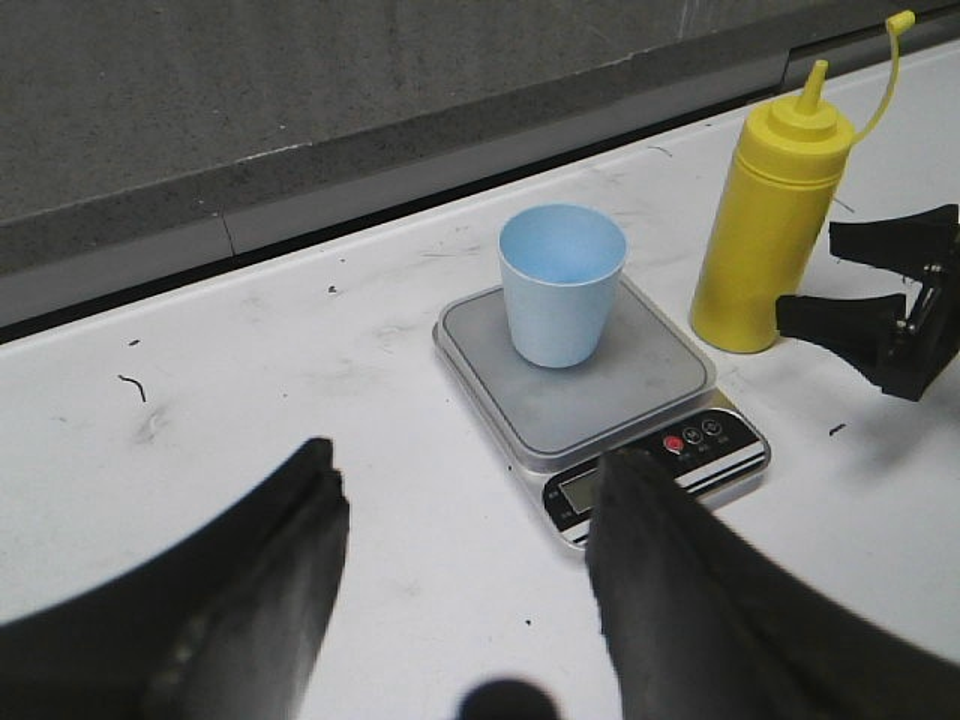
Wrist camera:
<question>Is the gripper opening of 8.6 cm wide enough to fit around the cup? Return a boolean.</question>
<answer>True</answer>
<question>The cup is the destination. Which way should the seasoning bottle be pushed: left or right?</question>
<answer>Left</answer>
